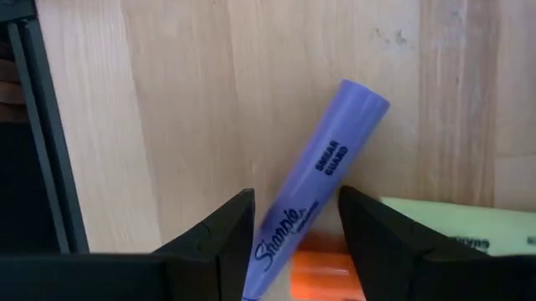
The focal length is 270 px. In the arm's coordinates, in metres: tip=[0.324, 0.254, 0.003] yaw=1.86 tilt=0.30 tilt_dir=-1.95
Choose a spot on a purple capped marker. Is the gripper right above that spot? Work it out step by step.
Purple capped marker: at (314, 196)
Spot straight below the gripper: (295, 197)
Offset right in the picture ~ 0.009 m
Offset up in the picture ~ 0.006 m
Picture right, in the arm's axes = (cos(yaw), sin(yaw)) = (cos(1.86), sin(1.86)) = (-0.285, 0.958)
Picture up, in the arm's axes = (-sin(yaw), cos(yaw)) = (-0.958, -0.285)
Move = offset right * picture right + offset up * picture up = 0.009 * (-0.285, 0.958) + 0.006 * (-0.958, -0.285) = (-0.008, 0.007) m
Target = tip + move = (0.324, 0.254) + (-0.008, 0.007) = (0.316, 0.261) m
Distance to move = sqrt((-0.008)**2 + 0.007**2) = 0.011 m
Lined up (within 0.02 m)? 0.011 < 0.02, so yes
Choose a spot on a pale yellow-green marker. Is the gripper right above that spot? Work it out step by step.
Pale yellow-green marker: at (457, 227)
Spot straight below the gripper: (295, 197)
Offset right in the picture ~ 0.056 m
Offset up in the picture ~ -0.003 m
Picture right, in the arm's axes = (cos(yaw), sin(yaw)) = (cos(1.86), sin(1.86)) = (-0.285, 0.958)
Picture up, in the arm's axes = (-sin(yaw), cos(yaw)) = (-0.958, -0.285)
Move = offset right * picture right + offset up * picture up = 0.056 * (-0.285, 0.958) + (-0.003) * (-0.958, -0.285) = (-0.013, 0.055) m
Target = tip + move = (0.324, 0.254) + (-0.013, 0.055) = (0.311, 0.309) m
Distance to move = sqrt((-0.013)**2 + 0.055**2) = 0.057 m
Lined up (within 0.02 m)? 0.057 >= 0.02, so no
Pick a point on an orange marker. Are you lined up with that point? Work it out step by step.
Orange marker: at (322, 269)
Spot straight below the gripper: (295, 197)
Offset right in the picture ~ 0.013 m
Offset up in the picture ~ -0.025 m
Picture right, in the arm's axes = (cos(yaw), sin(yaw)) = (cos(1.86), sin(1.86)) = (-0.285, 0.958)
Picture up, in the arm's axes = (-sin(yaw), cos(yaw)) = (-0.958, -0.285)
Move = offset right * picture right + offset up * picture up = 0.013 * (-0.285, 0.958) + (-0.025) * (-0.958, -0.285) = (0.020, 0.020) m
Target = tip + move = (0.324, 0.254) + (0.020, 0.020) = (0.344, 0.274) m
Distance to move = sqrt(0.020**2 + 0.020**2) = 0.028 m
Lined up (within 0.02 m)? 0.028 >= 0.02, so no
